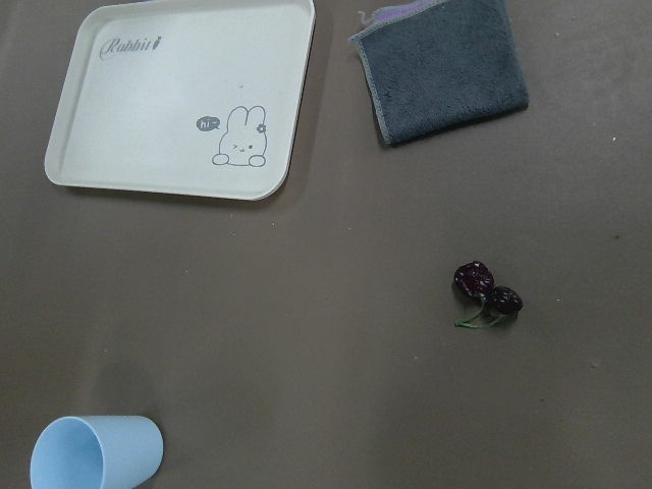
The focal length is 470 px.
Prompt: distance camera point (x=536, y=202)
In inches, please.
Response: roughly 14.5 inches

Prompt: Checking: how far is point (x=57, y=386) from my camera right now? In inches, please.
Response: roughly 19.1 inches

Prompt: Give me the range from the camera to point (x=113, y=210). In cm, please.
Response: roughly 50.7 centimetres

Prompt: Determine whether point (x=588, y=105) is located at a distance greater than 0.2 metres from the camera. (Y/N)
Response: Y

